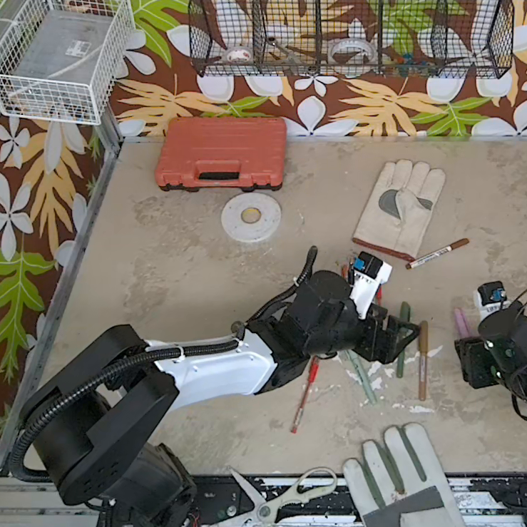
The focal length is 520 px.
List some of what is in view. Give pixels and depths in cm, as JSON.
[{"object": "red plastic tool case", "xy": [198, 152], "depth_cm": 116.0}]
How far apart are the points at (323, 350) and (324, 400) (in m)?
0.18
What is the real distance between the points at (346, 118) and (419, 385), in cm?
62.2
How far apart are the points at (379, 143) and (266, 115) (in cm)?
27.9
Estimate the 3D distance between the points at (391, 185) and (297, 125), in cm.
27.8
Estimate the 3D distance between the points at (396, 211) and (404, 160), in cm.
14.4
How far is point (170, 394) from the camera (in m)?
0.46
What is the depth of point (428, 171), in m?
1.15
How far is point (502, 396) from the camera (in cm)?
86.5
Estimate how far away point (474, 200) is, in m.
1.12
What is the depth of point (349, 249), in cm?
104.0
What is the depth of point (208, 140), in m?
1.18
